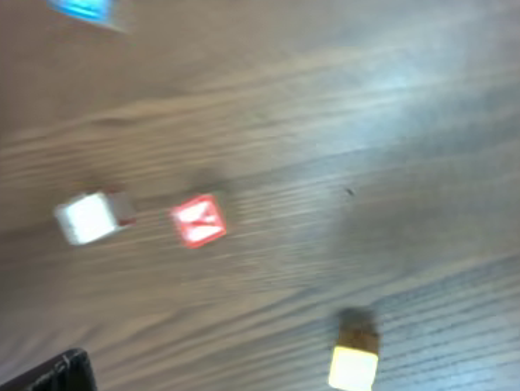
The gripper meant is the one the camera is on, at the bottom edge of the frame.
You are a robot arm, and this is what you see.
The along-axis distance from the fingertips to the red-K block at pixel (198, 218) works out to 8.3 inches.
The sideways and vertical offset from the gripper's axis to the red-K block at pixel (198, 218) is 3.1 inches left and 2.6 inches down.
